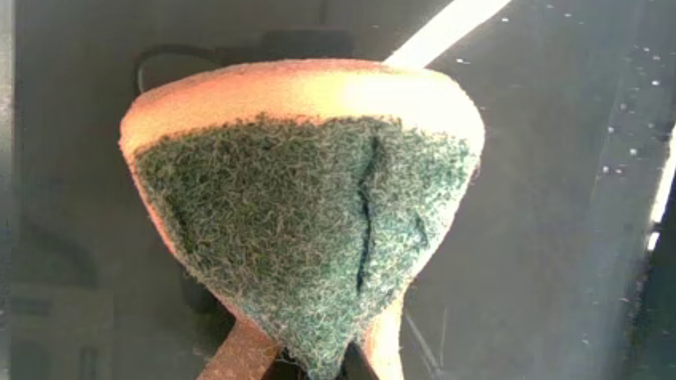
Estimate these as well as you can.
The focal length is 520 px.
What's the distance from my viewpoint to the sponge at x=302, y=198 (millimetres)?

Approximately 81 millimetres.

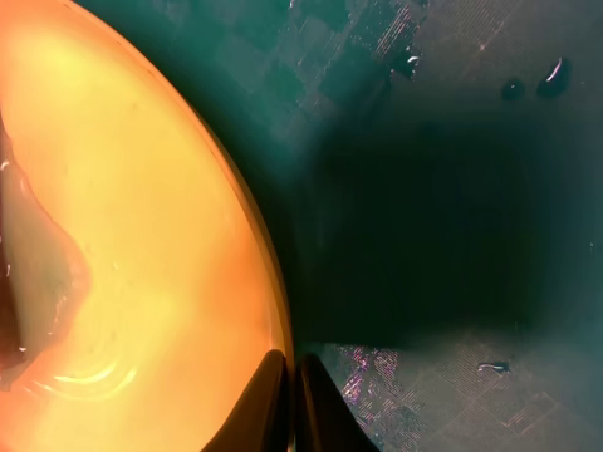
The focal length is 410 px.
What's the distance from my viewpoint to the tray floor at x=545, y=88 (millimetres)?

Approximately 82 millimetres.

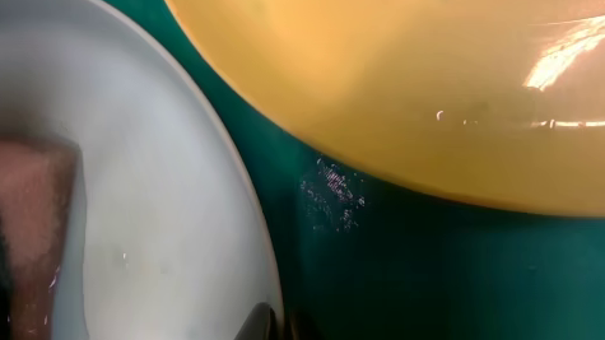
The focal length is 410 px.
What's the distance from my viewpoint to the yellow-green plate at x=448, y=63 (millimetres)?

Approximately 94 millimetres.

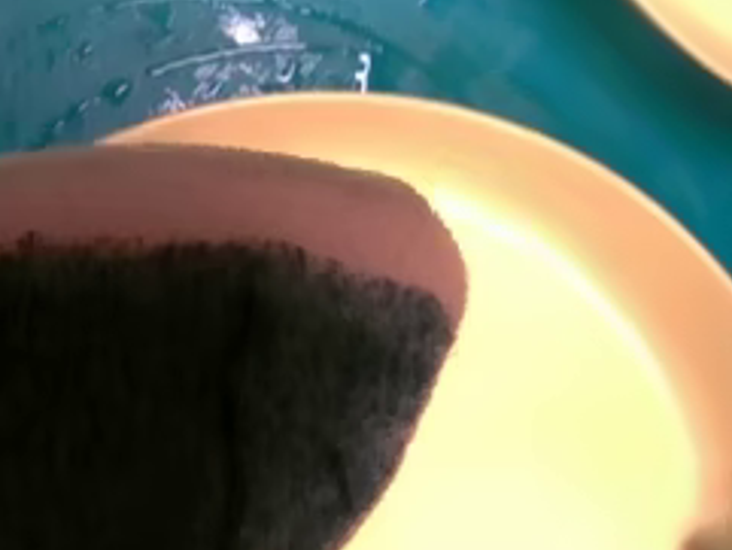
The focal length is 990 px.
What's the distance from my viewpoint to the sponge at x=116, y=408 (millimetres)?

Approximately 73 millimetres.

